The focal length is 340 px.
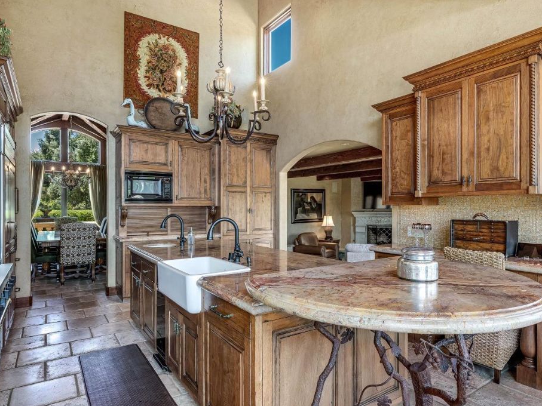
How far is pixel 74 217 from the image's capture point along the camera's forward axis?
8294 millimetres

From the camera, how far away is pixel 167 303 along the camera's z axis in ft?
8.27

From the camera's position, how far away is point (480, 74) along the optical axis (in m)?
2.55

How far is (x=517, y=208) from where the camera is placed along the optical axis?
271 cm

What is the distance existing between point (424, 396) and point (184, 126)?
505 centimetres

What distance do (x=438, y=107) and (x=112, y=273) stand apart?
4.90 m

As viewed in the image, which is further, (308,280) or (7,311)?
(7,311)

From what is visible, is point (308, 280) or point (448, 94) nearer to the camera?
point (308, 280)

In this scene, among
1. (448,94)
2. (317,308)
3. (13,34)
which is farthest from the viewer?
(13,34)

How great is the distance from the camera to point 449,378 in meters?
2.47

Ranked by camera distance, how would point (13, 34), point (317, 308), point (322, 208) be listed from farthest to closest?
point (322, 208) > point (13, 34) > point (317, 308)

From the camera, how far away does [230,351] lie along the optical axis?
166 cm

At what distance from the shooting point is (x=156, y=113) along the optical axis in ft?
16.8

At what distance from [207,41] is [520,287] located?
5.92 metres

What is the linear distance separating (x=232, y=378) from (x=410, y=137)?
262cm

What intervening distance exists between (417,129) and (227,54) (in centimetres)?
414

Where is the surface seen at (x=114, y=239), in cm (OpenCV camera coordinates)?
(-228, 53, 519)

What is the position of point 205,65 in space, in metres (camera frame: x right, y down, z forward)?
(-1.07, -2.30, 5.87)

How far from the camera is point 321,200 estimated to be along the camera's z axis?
1027cm

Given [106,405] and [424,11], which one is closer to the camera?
[106,405]

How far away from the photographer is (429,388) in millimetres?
1181

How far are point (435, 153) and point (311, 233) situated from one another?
6.46 m

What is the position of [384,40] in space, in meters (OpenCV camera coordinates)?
(1.32, -1.87, 3.88)
